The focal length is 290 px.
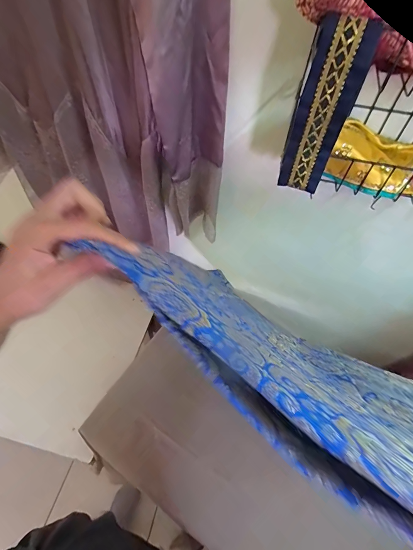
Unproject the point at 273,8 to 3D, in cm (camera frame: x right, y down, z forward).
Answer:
(8.1, -32.4, 35.6)

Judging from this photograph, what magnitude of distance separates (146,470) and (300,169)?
65.4 cm

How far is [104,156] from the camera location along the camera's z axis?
0.530 meters

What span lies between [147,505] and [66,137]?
1.268 metres

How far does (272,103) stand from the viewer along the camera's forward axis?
44.0 centimetres

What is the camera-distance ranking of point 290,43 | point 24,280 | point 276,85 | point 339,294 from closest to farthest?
point 24,280, point 290,43, point 276,85, point 339,294

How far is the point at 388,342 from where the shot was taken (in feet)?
2.897

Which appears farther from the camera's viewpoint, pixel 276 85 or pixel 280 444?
pixel 276 85

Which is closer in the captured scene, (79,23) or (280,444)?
(280,444)

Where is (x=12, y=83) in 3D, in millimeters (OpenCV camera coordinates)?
(-316, -312, 477)

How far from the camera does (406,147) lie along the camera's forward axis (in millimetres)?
410

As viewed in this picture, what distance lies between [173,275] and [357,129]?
1.036 ft

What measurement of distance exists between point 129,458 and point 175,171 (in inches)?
23.18

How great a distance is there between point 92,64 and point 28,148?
286 mm

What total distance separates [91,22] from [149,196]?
0.874ft

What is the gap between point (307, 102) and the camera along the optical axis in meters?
0.309

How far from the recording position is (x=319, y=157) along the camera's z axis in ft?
1.158

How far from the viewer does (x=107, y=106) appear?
46.9 centimetres

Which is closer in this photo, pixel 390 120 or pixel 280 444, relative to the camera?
pixel 280 444

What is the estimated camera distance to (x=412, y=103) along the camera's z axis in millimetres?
401

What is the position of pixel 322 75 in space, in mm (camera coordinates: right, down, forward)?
(115, -198, 290)

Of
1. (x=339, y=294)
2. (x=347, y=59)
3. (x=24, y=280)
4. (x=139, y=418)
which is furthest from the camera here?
(x=339, y=294)

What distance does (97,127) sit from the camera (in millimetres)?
480
